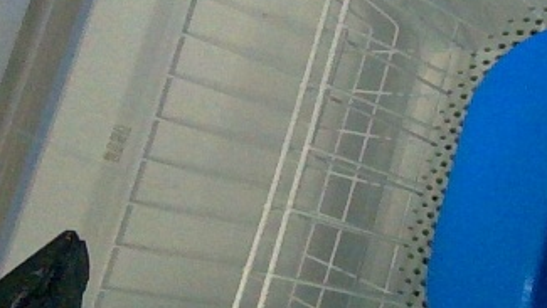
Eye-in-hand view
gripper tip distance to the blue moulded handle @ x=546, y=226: 3.6 centimeters.
